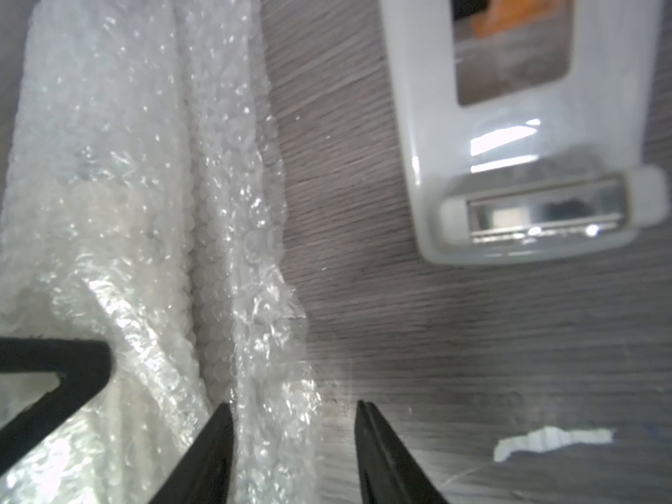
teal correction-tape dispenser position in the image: not in frame
